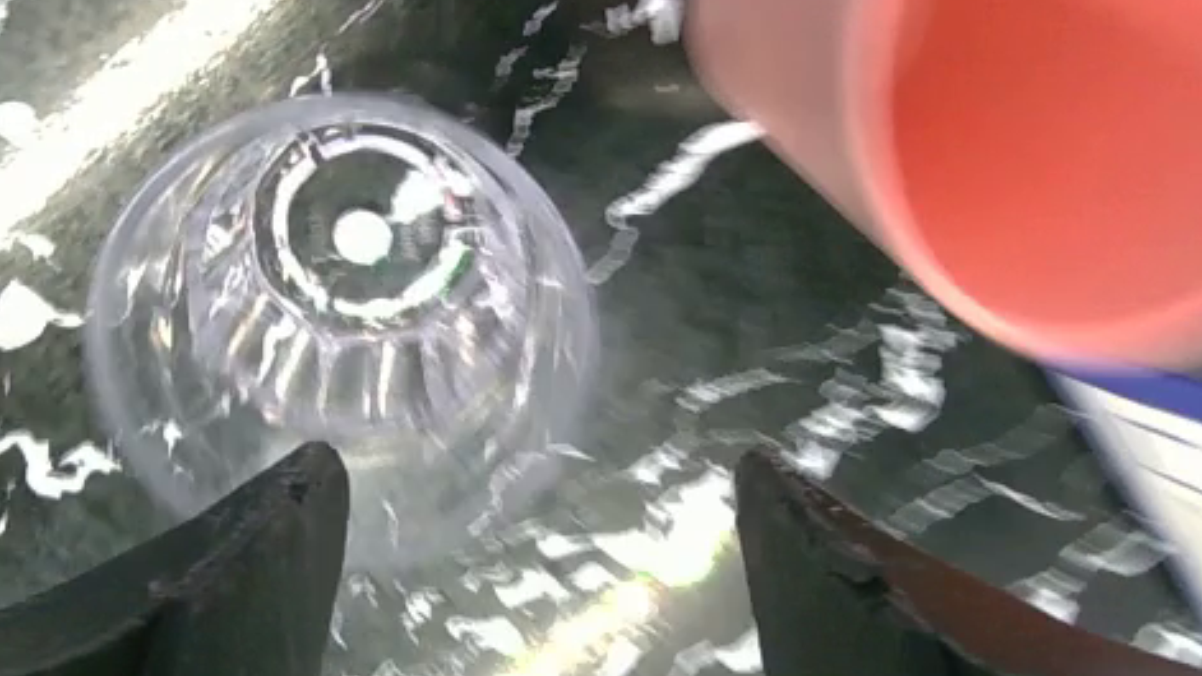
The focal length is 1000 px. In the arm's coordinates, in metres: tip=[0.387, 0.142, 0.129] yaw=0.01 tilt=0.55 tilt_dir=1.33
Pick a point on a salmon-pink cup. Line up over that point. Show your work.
Salmon-pink cup: at (1068, 47)
Going straight down, the gripper lands at: (483, 265)
Offset right in the picture ≈ 0.103 m
Offset up in the picture ≈ 0.060 m
Picture right, in the arm's axes = (cos(yaw), sin(yaw)) = (cos(0.01), sin(0.01)) = (1.000, 0.010)
Picture up, in the arm's axes = (-sin(yaw), cos(yaw)) = (-0.010, 1.000)
Move = offset right × picture right + offset up × picture up = 0.103 × (1.000, 0.010) + 0.060 × (-0.010, 1.000) = (0.102, 0.061) m
Goal = tip + move = (0.387, 0.142) + (0.102, 0.061) = (0.489, 0.203) m
Length of the move = √(0.102² + 0.061²) = 0.119 m
Lined up before moving (within 0.02 m)? 0.119 ≥ 0.02, so no
